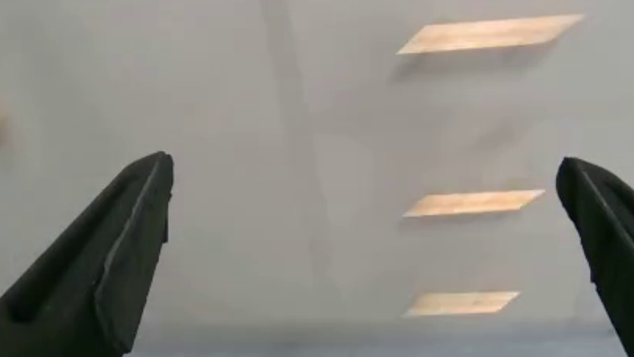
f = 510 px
The spot at pixel (21,64) or the spot at pixel (296,240): which one is farther away from the camera?
spot at pixel (296,240)
the spot at pixel (14,91) further than 1300 mm from cam
No
Tell me the distance from the camera to the spot at pixel (290,356). Answer in millimeters. Digits only.
973
